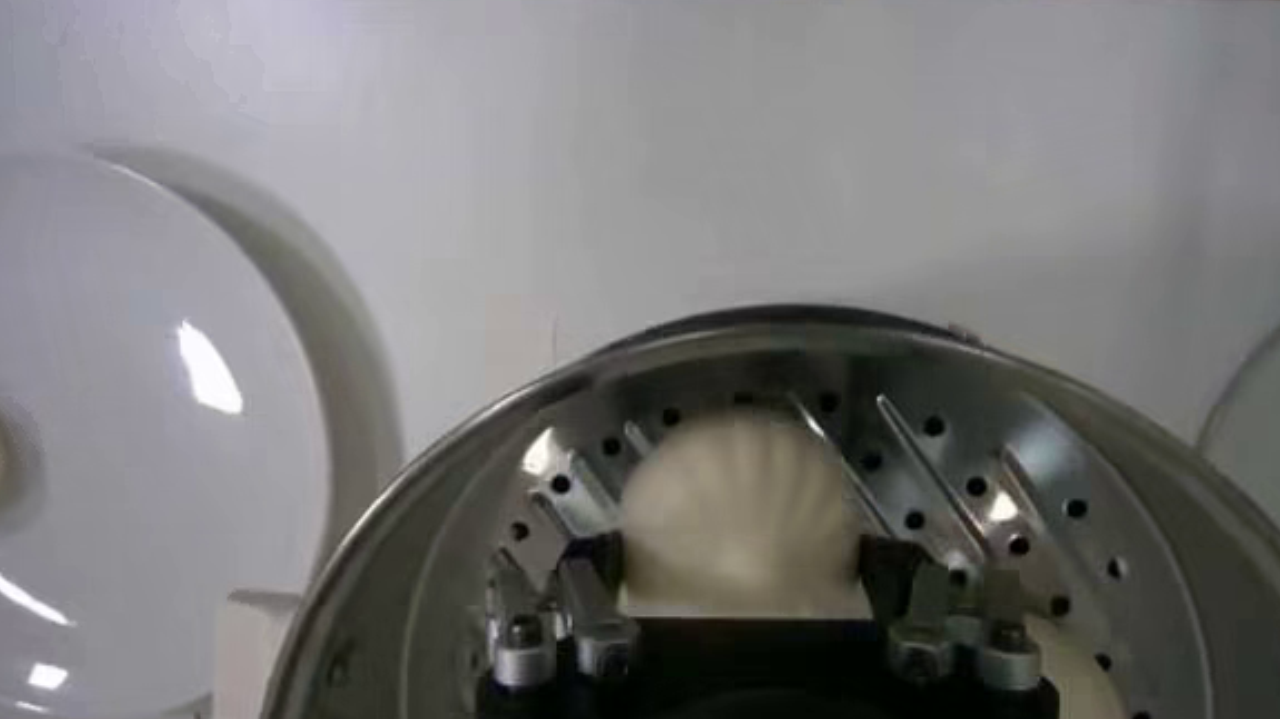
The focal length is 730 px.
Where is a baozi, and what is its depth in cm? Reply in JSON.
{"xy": [740, 510], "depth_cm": 22.6}
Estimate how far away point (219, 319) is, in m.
0.401
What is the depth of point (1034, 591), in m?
0.245
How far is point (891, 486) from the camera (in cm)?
24.5
